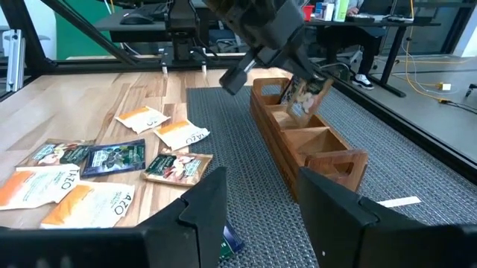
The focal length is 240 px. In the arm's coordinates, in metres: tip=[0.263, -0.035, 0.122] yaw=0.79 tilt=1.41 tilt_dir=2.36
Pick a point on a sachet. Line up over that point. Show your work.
Sachet: pixel (307, 94)
Spot straight below the gripper: below the picture
Gap right in the picture ≈ 0.080 m
Gap up in the picture ≈ 0.237 m
Picture right, in the arm's axes = (cos(yaw), sin(yaw)) = (cos(0.79), sin(0.79)) = (0.704, 0.710)
Picture up, in the arm's axes = (-sin(yaw), cos(yaw)) = (-0.710, 0.704)
Move = gap right * picture right + gap up * picture up = 0.080 * (0.704, 0.710) + 0.237 * (-0.710, 0.704) = (-0.112, 0.224) m
Target = tip + move = (0.263, -0.035) + (-0.112, 0.224) = (0.151, 0.189) m
Length of the move = sqrt((-0.112)^2 + 0.224^2) = 0.250 m
Lined up already (within 0.02 m)? 0.250 >= 0.02, so no
